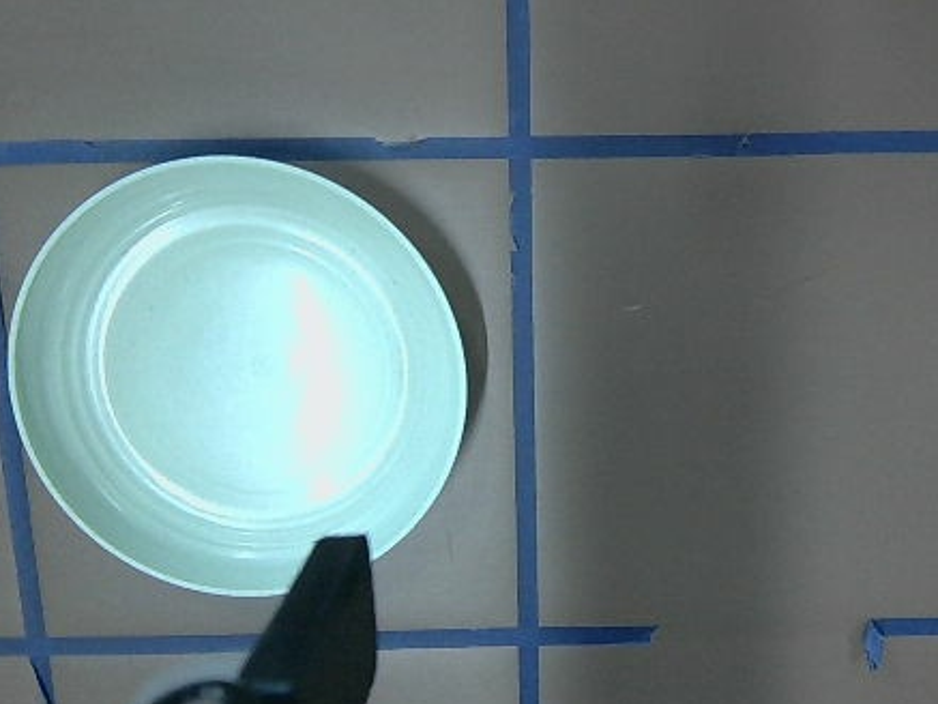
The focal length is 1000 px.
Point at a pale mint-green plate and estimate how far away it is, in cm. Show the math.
Position in the image: (241, 376)
Edges: (28, 453), (442, 291)
Span in pixels = √((442 − 28)² + (453 − 291)²) = 445 px
Physical span ≈ 19.8 cm
Distance from the camera = focal length × physical span / span in pixels = 1000 × 19.8 / 445 = 44.5 cm
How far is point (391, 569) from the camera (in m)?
0.487
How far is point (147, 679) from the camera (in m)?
0.495
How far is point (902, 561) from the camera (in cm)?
49.3
